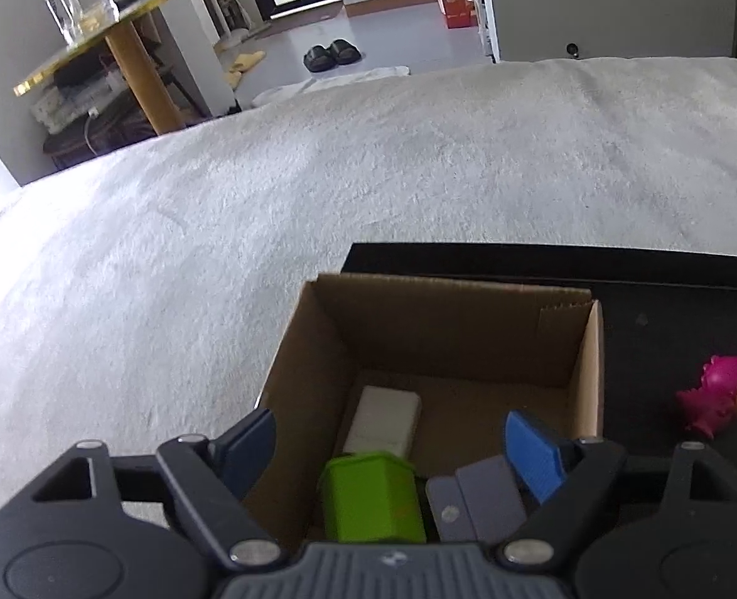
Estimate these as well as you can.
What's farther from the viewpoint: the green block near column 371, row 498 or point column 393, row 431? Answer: Point column 393, row 431
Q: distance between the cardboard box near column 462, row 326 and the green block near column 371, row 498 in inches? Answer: 4.0 in
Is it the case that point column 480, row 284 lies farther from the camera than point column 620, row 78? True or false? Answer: False
